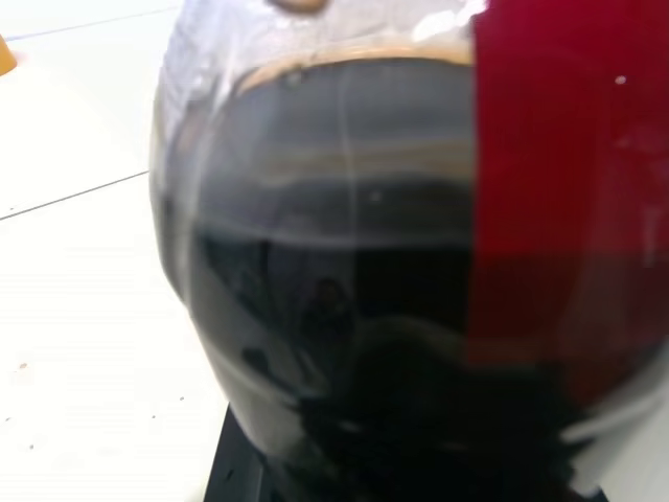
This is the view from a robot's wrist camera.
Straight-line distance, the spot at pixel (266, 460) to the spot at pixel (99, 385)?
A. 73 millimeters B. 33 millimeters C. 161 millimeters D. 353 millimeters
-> A
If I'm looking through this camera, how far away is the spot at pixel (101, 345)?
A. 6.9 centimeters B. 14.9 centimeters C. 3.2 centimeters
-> B
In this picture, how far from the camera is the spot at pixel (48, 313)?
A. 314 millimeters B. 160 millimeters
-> B
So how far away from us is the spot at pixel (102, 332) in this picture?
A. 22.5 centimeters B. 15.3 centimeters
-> B
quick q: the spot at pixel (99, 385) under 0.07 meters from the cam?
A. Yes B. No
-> B
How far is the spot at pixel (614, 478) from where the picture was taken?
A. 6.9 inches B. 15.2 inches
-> A
